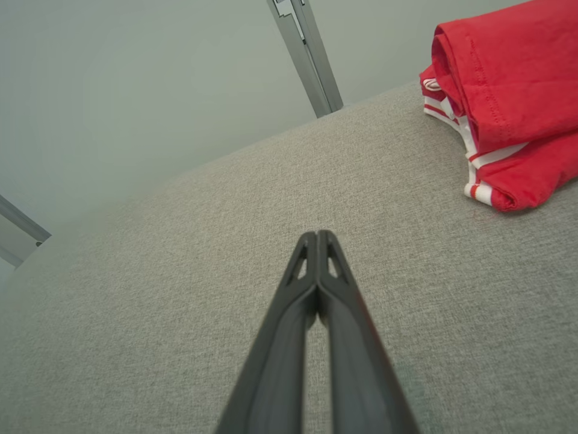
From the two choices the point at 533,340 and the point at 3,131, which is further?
the point at 3,131

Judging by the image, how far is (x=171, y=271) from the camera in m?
0.28

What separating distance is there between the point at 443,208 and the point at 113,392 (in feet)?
0.87

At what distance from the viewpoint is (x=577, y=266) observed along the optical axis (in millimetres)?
139

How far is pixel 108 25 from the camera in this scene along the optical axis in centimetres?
57.6

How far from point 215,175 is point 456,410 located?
348mm

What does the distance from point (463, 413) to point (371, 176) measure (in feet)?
0.57

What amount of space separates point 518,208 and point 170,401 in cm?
24.1

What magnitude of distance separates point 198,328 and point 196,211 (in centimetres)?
15.4

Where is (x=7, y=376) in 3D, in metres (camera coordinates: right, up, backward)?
(-0.270, -0.153, -0.285)

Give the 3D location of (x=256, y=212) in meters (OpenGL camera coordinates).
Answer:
(-0.030, 0.004, -0.283)

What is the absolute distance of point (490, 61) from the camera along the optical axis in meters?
0.19

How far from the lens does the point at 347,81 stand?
2.089ft

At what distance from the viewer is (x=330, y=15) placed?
0.56m

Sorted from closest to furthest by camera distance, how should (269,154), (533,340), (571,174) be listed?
(533,340), (571,174), (269,154)

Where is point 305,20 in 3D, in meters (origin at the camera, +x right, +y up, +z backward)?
(0.033, 0.382, -0.567)

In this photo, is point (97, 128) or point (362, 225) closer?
point (362, 225)

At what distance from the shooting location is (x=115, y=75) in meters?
0.63

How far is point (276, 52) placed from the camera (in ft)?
1.97

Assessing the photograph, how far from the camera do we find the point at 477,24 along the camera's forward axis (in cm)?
19.6

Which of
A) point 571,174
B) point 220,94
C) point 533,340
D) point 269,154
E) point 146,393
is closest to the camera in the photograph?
point 533,340

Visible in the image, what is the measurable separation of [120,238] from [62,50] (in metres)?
0.49

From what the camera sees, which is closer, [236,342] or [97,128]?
[236,342]
